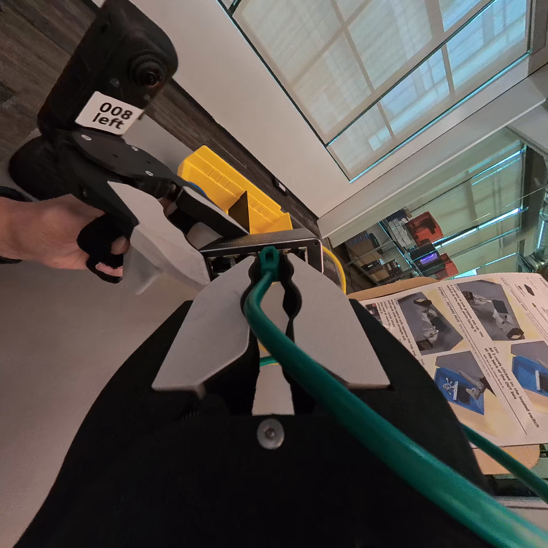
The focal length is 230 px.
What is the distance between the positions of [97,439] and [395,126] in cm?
370.9

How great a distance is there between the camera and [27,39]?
124.4 cm

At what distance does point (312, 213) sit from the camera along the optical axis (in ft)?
12.778

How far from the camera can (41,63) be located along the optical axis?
1240mm

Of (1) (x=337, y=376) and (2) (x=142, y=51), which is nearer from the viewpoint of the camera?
(1) (x=337, y=376)

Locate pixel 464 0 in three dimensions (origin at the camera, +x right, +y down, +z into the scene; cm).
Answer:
(168.2, -241.7, 203.3)

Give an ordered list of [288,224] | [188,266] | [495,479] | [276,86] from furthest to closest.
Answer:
1. [495,479]
2. [276,86]
3. [288,224]
4. [188,266]

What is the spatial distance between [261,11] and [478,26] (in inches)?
81.29

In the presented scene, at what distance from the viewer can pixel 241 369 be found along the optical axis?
7.0 centimetres

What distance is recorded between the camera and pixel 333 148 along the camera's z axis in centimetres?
298.7

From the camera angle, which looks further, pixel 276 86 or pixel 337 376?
pixel 276 86

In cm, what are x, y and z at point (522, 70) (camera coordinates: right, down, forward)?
(263.9, -216.3, 244.2)

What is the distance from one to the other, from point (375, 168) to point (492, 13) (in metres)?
1.551

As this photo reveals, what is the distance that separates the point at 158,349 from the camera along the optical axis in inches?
2.92

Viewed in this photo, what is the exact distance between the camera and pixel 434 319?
18.35 inches

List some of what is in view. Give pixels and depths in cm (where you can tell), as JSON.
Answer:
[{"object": "yellow bin", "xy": [234, 192], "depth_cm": 57.0}, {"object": "green cord", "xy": [338, 387]}]

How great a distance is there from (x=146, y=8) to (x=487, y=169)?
4613mm

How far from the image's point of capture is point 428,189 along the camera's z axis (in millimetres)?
3157
